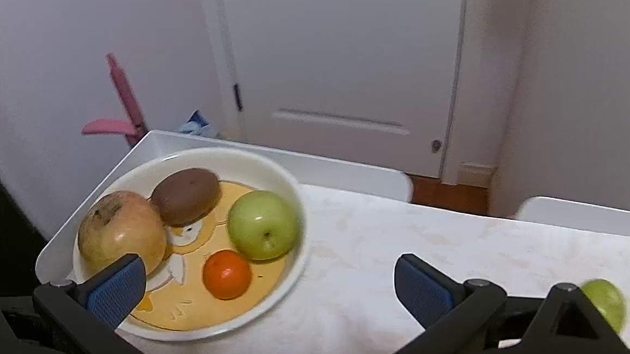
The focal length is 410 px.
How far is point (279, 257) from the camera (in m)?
0.320
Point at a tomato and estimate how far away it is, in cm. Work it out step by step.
Location: (226, 274)
Endpoints: (209, 257), (244, 292)
Apparent size = sqrt((244 - 209)^2 + (292 - 257)^2) = 49 px
Actual size ≈ 3.6 cm
Depth = focal length * actual size / apparent size = 410 * 3.6 / 49 = 30.1 cm
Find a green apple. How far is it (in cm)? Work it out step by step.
Location: (262, 222)
Endpoints: (236, 200), (287, 251)
Apparent size = sqrt((287 - 236)^2 + (251 - 200)^2) = 72 px
Actual size ≈ 5.4 cm
Depth = focal length * actual size / apparent size = 410 * 5.4 / 72 = 30.8 cm
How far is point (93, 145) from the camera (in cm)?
94.9
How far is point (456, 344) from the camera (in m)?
0.063
